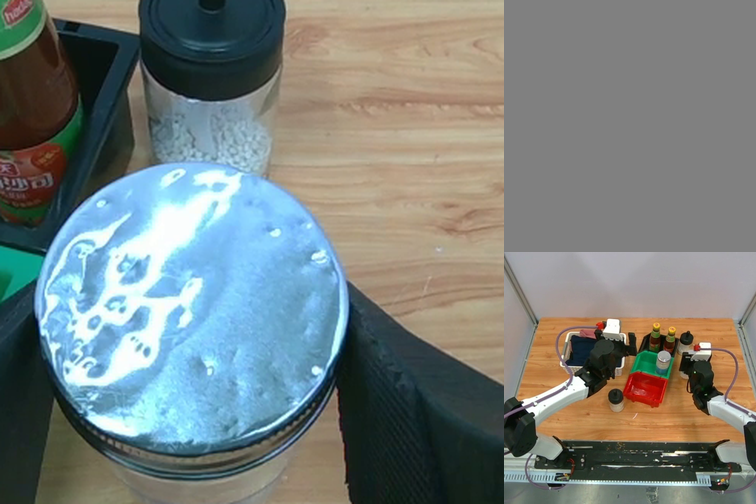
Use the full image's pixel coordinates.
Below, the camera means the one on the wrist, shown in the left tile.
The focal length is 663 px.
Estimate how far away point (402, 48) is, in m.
0.416
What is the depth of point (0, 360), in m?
0.106
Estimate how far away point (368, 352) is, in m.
0.105
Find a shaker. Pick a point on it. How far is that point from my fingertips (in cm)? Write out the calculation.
Where the fingertips would meet: pixel (193, 296), depth ≈ 14.9 cm
Shaker: pixel (189, 297), depth ≈ 11.6 cm
Ahead = object depth - fingertip depth = 11.6 - 14.9 = -3.3 cm
Right of the fingertips ≈ 0.1 cm
Down from the fingertips ≈ -0.4 cm
Total distance = sqrt(ahead^2 + right^2 + down^2) = sqrt((-3.3)^2 + 0.1^2 + (-0.4)^2) = 3.3 cm
